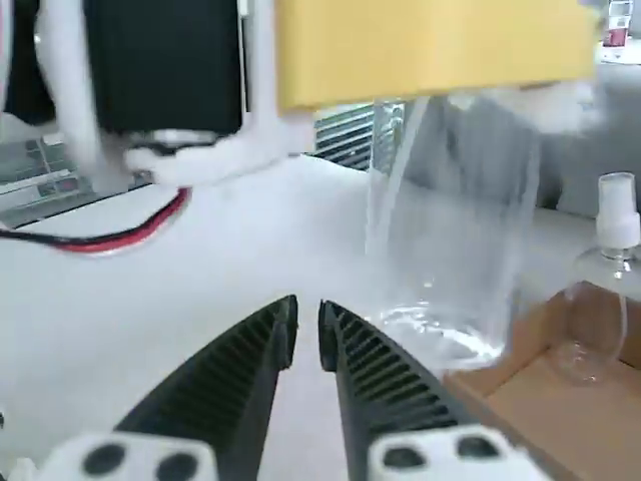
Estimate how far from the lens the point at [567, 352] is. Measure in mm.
Estimated at 344 mm.
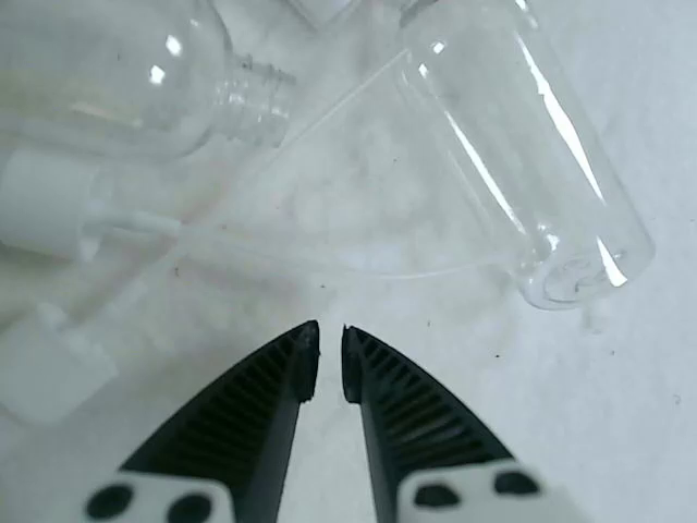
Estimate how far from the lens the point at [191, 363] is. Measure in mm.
Estimated at 131 mm.
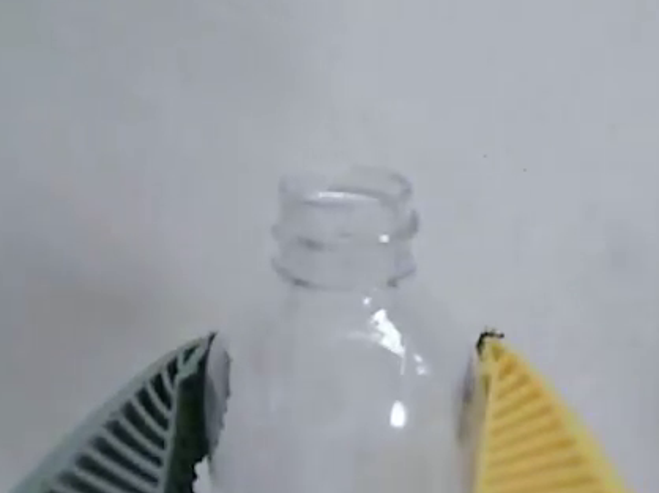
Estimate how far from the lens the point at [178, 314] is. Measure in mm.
Estimated at 214 mm.
